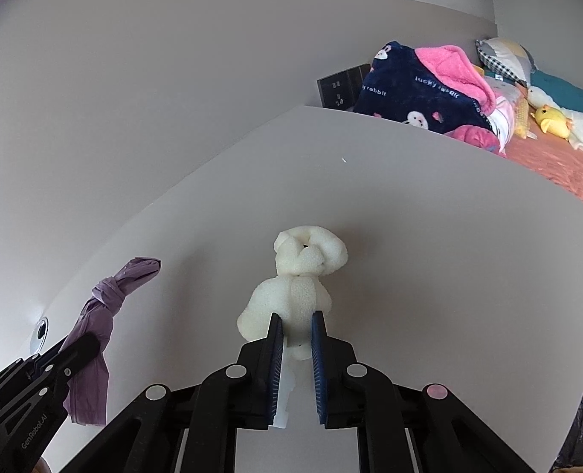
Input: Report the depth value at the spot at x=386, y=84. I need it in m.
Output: I'd estimate 0.411m.
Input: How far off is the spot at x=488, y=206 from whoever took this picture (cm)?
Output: The depth is 18.7cm.
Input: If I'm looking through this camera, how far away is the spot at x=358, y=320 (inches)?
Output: About 6.2in from the camera.
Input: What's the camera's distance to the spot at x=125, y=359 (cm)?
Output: 17.5cm, roughly.
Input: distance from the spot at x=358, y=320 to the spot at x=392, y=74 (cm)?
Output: 45.2cm or so.
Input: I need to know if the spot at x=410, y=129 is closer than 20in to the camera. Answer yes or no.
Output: Yes
